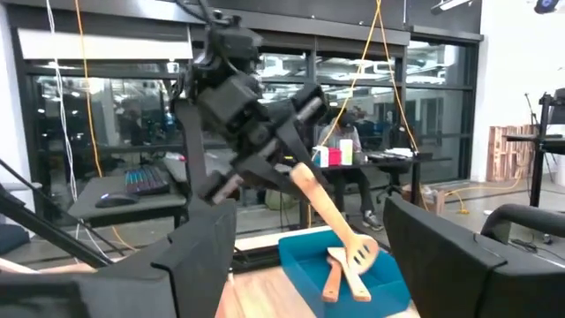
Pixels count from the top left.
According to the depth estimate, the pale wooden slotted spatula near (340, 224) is 0.28 metres from the camera.
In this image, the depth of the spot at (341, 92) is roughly 4.04 metres.
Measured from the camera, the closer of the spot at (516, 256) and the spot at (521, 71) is the spot at (516, 256).
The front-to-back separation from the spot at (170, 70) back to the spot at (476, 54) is 1.32 metres.
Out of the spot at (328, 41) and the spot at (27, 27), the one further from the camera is the spot at (328, 41).
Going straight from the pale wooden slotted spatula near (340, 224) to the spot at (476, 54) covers 5.79 metres.
